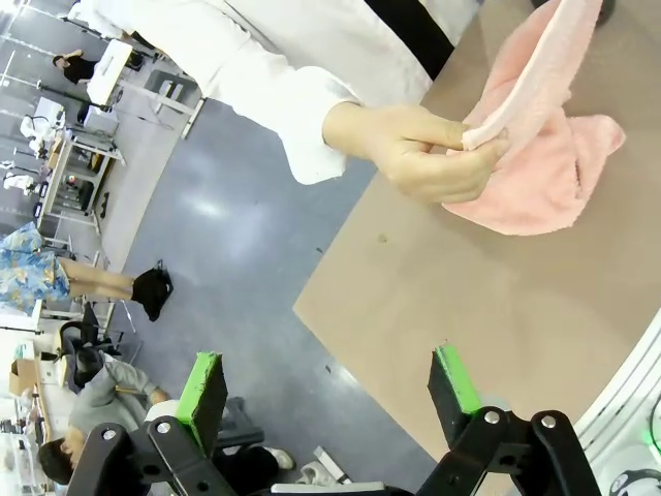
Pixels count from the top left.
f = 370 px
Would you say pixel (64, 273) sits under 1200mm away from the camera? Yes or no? no
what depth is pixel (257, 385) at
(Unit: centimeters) 206.3cm
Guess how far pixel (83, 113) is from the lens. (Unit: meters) 4.035m
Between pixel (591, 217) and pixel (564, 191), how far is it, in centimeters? 6.8cm
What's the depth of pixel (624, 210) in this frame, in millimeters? 475mm
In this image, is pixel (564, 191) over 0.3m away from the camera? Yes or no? yes
